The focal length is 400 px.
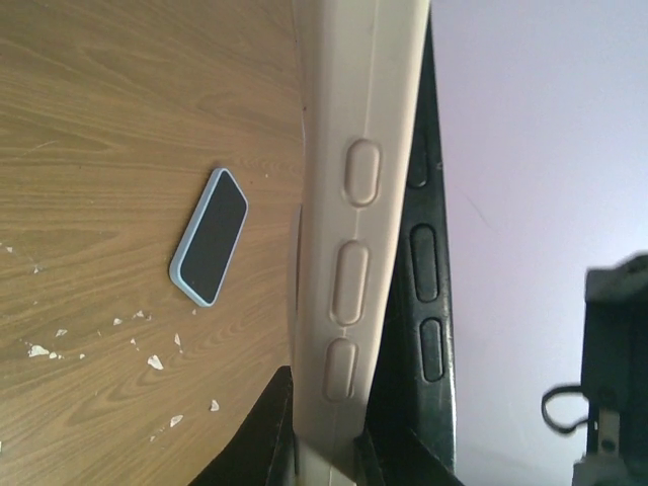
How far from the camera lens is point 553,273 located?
0.679 meters

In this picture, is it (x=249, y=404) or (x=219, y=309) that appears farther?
(x=249, y=404)

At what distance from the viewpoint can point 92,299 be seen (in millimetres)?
304

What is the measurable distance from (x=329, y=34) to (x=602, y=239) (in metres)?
0.763

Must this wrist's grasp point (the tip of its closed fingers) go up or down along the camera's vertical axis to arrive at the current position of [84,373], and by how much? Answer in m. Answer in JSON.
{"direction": "down", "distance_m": 0.061}

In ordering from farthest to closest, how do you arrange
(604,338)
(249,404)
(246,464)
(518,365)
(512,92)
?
(518,365), (512,92), (249,404), (604,338), (246,464)

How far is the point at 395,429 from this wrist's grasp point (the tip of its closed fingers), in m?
0.034

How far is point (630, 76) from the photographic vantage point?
60.8 centimetres

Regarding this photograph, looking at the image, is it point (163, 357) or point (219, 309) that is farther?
point (219, 309)

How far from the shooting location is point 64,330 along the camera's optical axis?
28.2 centimetres

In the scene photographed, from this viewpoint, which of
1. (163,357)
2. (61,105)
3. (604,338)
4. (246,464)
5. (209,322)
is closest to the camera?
(246,464)

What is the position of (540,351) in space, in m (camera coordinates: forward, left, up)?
(0.702, -0.388, -0.187)

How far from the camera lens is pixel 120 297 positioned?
33.1 centimetres

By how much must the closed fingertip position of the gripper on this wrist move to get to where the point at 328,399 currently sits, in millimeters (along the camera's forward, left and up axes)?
(-39, 0, 13)

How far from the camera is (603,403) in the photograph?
8.03 inches

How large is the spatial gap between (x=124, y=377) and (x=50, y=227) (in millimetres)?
138

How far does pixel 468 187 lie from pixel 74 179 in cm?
60.9

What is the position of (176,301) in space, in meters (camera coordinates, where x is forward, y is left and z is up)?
(0.396, 0.146, -0.054)

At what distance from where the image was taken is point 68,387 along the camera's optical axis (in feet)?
0.934

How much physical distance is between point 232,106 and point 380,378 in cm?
48.9

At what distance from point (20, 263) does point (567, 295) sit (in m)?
0.750

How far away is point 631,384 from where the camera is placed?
20.0 cm

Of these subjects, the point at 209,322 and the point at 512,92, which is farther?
the point at 512,92

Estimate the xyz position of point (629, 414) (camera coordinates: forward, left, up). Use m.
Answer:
(0.199, -0.156, -0.085)

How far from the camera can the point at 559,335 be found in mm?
688

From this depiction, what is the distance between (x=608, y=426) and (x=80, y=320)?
343 mm

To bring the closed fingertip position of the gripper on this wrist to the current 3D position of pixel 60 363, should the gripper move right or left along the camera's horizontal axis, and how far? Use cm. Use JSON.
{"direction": "left", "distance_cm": 18.7}
